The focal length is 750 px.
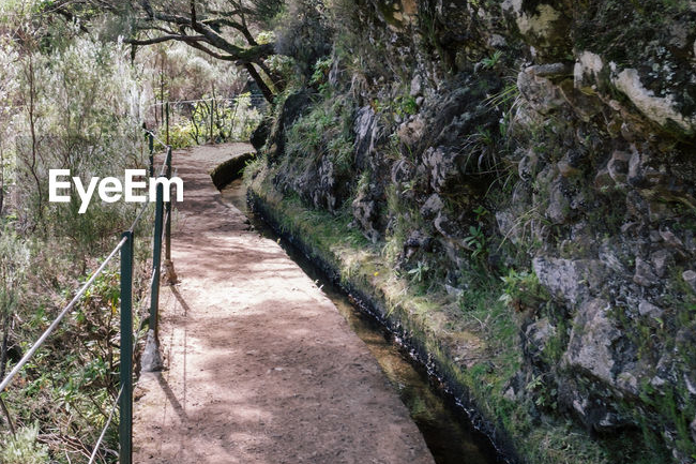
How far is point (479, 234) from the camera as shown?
262 inches

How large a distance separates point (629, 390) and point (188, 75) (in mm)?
17744

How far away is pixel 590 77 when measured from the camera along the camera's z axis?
13.6 ft

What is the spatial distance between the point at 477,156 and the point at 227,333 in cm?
261

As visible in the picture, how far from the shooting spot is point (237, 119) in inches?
830

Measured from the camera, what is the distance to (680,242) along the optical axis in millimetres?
3921

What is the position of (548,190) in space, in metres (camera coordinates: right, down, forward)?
(1.28, -0.28, 5.18)

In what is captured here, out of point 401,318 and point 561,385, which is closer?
point 561,385

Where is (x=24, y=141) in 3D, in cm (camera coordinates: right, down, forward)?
(-263, -73, 573)

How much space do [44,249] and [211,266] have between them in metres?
2.96

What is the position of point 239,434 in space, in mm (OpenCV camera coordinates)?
(-664, 1209, 4520)

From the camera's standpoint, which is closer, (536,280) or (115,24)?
(536,280)

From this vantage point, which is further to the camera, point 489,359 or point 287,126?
point 287,126

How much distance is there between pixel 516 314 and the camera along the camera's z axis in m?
5.62

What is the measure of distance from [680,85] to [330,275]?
6116 mm

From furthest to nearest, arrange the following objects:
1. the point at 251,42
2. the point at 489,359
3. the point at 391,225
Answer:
the point at 251,42
the point at 391,225
the point at 489,359

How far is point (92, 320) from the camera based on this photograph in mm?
5921

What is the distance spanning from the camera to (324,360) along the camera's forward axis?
18.8 ft

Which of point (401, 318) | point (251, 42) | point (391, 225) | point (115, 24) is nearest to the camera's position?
point (401, 318)

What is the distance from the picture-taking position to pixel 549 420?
15.7 ft

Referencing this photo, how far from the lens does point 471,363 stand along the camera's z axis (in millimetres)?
5744

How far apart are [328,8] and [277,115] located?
3945 mm

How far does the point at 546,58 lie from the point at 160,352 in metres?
3.31
